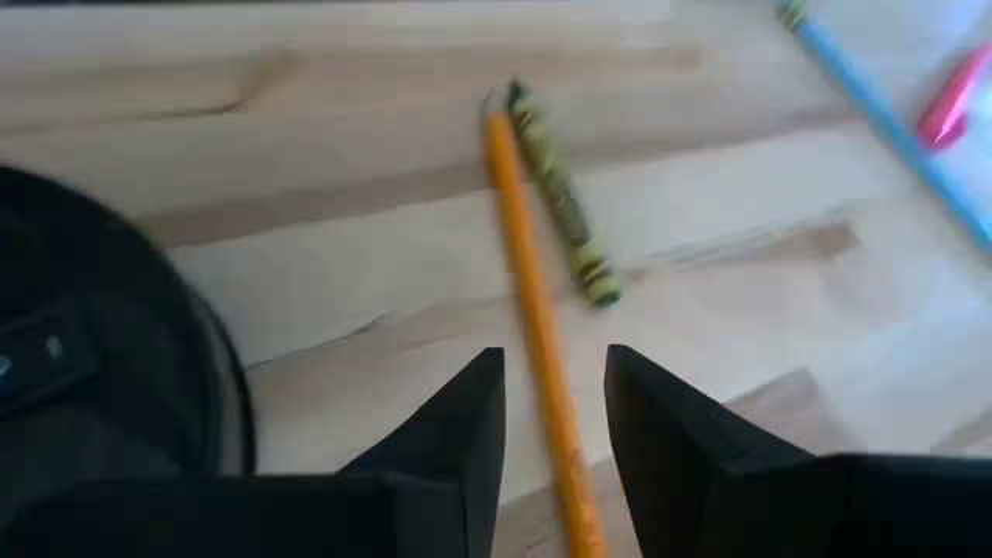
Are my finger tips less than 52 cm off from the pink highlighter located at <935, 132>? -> Yep.
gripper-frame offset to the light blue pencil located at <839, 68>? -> Right 18.8 cm / up 7.1 cm / forward 22.7 cm.
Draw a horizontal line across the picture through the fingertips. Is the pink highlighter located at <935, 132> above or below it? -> Above.
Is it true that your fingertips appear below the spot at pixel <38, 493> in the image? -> Nope.
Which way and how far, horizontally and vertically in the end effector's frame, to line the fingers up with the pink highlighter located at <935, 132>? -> Right 22.9 cm / up 3.7 cm.
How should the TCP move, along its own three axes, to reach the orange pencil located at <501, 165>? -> Left 1.2 cm / up 3.2 cm / forward 8.8 cm.
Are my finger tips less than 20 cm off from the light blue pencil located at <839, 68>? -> Nope.
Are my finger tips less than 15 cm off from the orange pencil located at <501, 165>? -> Yep.
